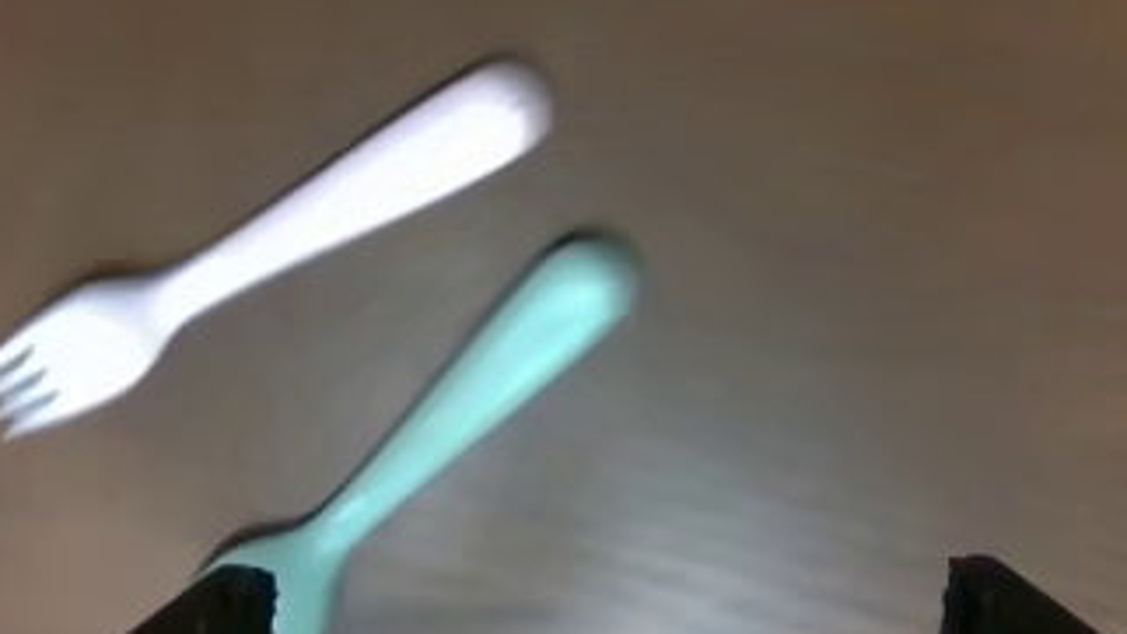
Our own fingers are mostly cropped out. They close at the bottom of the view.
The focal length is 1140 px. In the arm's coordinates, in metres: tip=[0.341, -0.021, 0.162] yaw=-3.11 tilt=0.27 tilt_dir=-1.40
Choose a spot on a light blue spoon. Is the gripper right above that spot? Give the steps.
Light blue spoon: pixel (568, 299)
Where the gripper would land: (609, 224)
Error right in the picture ≈ -0.009 m
Error up in the picture ≈ -0.018 m
Picture right, in the arm's axes = (cos(yaw), sin(yaw)) = (cos(-3.11), sin(-3.11)) = (-1.000, -0.032)
Picture up, in the arm's axes = (-sin(yaw), cos(yaw)) = (0.032, -1.000)
Move = error right × picture right + error up × picture up = -0.009 × (-1.000, -0.032) + (-0.018) × (0.032, -1.000) = (0.008, 0.018) m
Goal = tip + move = (0.341, -0.021) + (0.008, 0.018) = (0.349, -0.003) m
Length of the move = √(0.008² + 0.018²) = 0.01970 m
Lined up (within 0.02 m)? 0.01970 < 0.02, so yes
